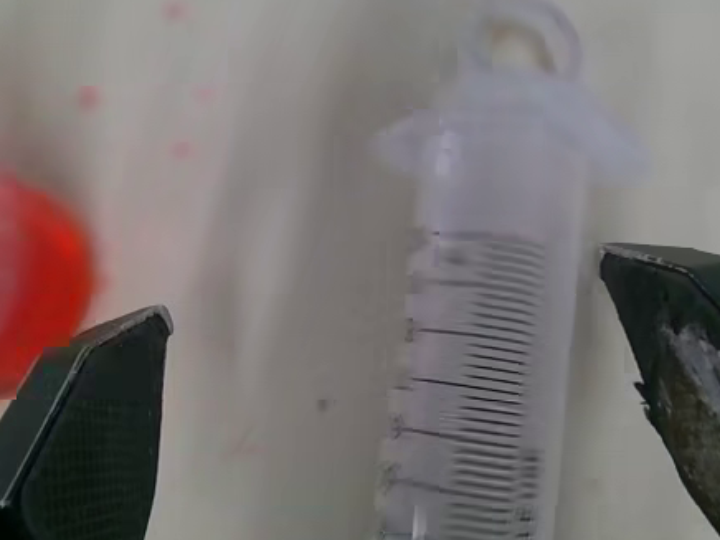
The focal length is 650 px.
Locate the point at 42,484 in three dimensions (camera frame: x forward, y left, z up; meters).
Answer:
(0.061, 0.031, -0.021)

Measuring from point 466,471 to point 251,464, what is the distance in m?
0.053

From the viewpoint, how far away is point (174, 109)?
0.526 ft

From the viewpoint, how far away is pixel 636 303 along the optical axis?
0.095 metres

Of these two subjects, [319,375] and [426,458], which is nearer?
[426,458]

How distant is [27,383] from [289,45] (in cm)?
11.3

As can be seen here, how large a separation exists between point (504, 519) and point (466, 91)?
6.9 centimetres

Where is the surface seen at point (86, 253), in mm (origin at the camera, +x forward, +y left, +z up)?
(153, 66, 4)

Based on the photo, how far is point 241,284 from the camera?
0.145m

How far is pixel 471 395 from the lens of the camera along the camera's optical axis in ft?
0.319

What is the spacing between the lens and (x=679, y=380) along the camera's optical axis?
8.1cm

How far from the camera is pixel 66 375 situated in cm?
7.1

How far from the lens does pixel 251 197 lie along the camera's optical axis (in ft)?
0.493

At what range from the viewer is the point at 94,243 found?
154 mm

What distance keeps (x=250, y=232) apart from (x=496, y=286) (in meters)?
0.066

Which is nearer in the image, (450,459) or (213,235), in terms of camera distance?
(450,459)

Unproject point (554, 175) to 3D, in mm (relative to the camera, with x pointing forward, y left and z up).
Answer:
(115, -34, 16)

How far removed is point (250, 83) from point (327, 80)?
0.78 inches

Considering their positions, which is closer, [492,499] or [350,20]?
[492,499]

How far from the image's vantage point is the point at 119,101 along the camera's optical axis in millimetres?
164

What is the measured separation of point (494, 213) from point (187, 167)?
0.080 metres
